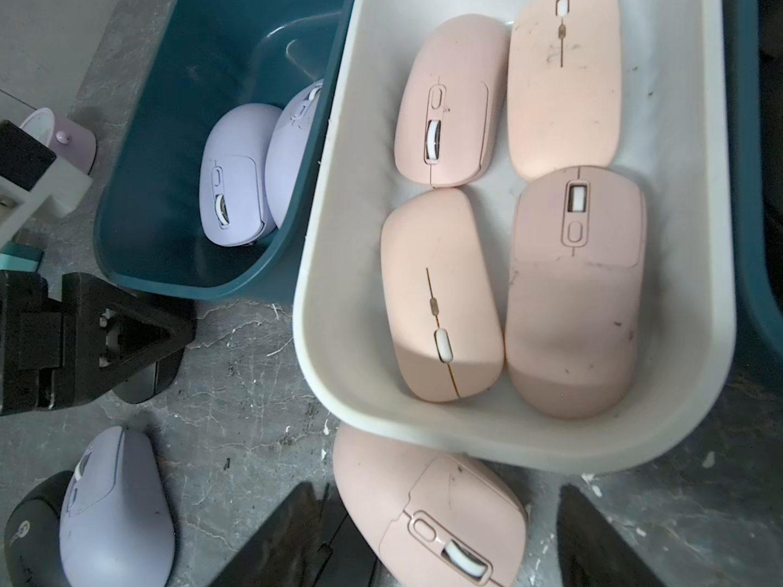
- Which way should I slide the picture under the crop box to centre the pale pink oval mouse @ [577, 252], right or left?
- left
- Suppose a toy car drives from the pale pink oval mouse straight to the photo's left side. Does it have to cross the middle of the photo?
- yes
